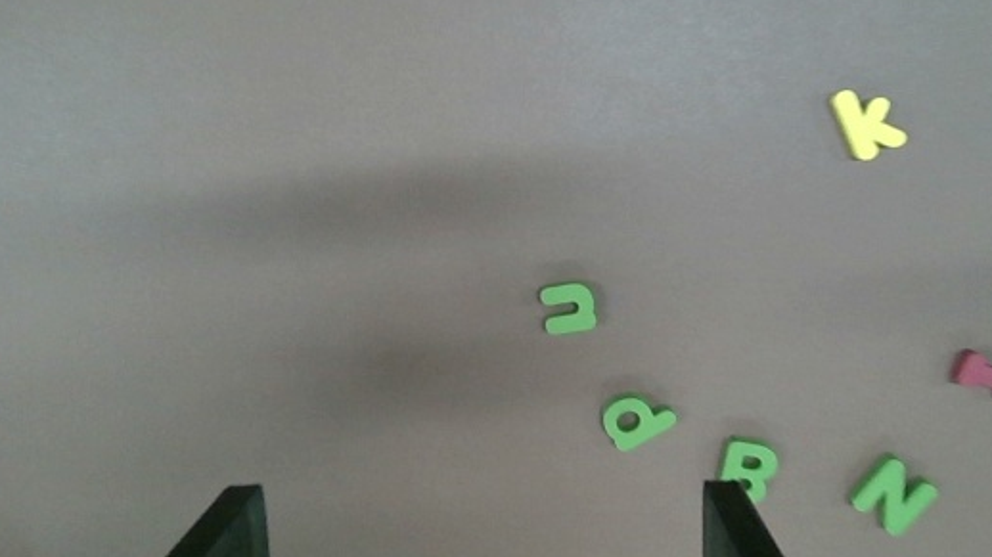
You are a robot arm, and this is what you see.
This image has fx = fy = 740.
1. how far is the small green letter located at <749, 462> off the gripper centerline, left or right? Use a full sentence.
To line the gripper up with the small green letter located at <749, 462>, it needs to move 4.7 inches right.
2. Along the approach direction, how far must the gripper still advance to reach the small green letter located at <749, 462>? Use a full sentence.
Projected onto the approach axis, the distance from the fingertips to the small green letter located at <749, 462> comes to 7.6 inches.
